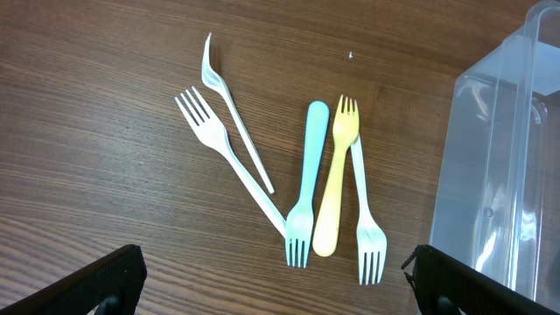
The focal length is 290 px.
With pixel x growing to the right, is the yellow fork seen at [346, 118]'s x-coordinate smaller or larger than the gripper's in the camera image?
Larger.
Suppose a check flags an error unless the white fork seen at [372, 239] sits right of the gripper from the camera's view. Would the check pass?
Yes.
